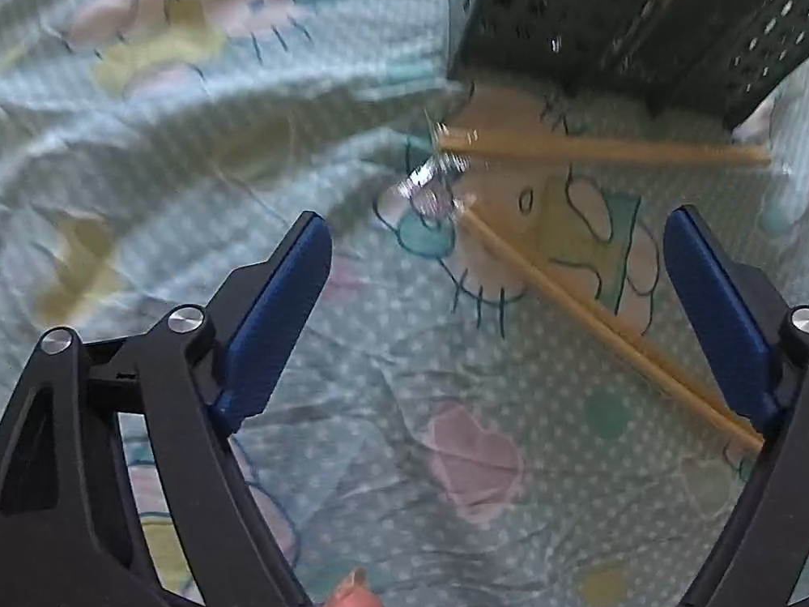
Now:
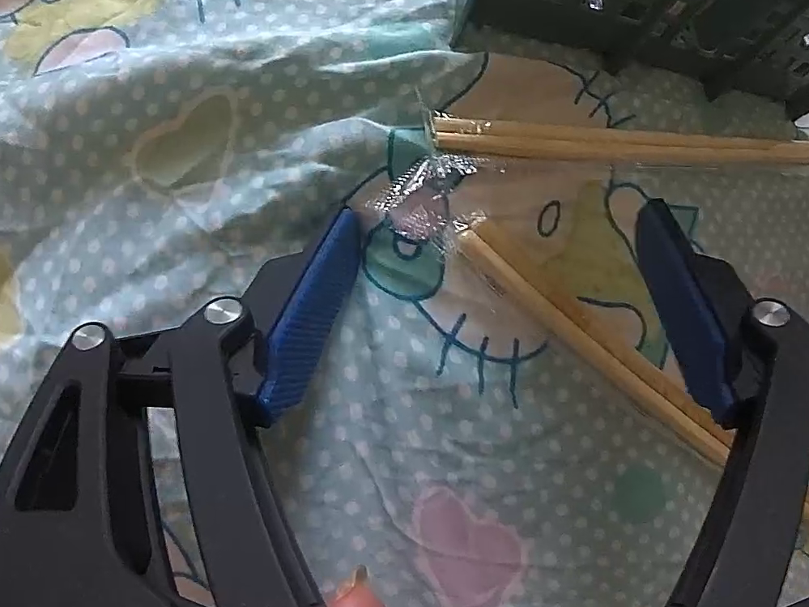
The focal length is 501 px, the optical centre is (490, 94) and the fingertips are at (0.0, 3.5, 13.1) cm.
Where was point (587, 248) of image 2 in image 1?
[555, 223]
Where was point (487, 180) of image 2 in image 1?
[478, 174]
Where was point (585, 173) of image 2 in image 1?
[550, 168]
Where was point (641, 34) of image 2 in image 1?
[592, 65]
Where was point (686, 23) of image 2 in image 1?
[626, 55]
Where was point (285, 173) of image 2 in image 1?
[334, 169]
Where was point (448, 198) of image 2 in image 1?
[451, 187]
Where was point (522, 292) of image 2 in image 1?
[507, 254]
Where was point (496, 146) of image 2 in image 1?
[483, 149]
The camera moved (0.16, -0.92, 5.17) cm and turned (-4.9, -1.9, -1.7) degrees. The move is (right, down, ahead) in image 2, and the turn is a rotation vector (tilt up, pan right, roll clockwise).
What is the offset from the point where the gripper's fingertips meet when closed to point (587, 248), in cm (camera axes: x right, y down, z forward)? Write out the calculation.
Same point in image 1: (555, 223)
Lens distortion: small
With the camera's turn undone = (555, 223) rotated by (4.9, 1.9, 1.7) degrees = (567, 181)
Parallax in y = 181 - 248 = -67 px
Pixels from centre = 181 - 94 = 87 px
Depth = (focal length · move down - pixels from centre · move ahead) / parallax = (501 · (-0.92) - 87 · 5.17) / (-67) = (-460.92 - 449.79) / (-67) = -910.71 / (-67) = 13.6 cm
Right of the camera ≈ 2.8 cm
Down from the camera ≈ 4.4 cm
From the fingertips = (right, down, depth) - fingertips = (2.8, 4.4, 13.6) - (0.0, 3.5, 13.1) = (2.8, 0.9, 0.5) cm
Between the fingers? maybe
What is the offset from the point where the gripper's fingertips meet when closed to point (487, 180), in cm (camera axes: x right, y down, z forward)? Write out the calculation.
Same point in image 1: (478, 174)
Lens distortion: small
With the camera's turn undone = (478, 174) rotated by (4.9, 1.9, 1.7) degrees = (493, 130)
Parallax in y = 130 - 180 = -50 px
Pixels from centre = 130 - 94 = 36 px
Depth = (focal length · move down - pixels from centre · move ahead) / parallax = (501 · (-0.92) - 36 · 5.17) / (-50) = (-460.92 - 186.12) / (-50) = -647.04 / (-50) = 12.9 cm
Right of the camera = (x - centre x) · depth / focal length = (487 - 490) · 12.9 / 501 = -0.1 cm
Down from the camera = (y - centre y) · depth / focal length = (180 - 94) · 12.9 / 501 = 2.2 cm
From the fingertips = (right, down, depth) - fingertips = (-0.1, 2.2, 12.9) - (0.0, 3.5, 13.1) = (-0.1, -1.3, -0.2) cm
Between the fingers? maybe
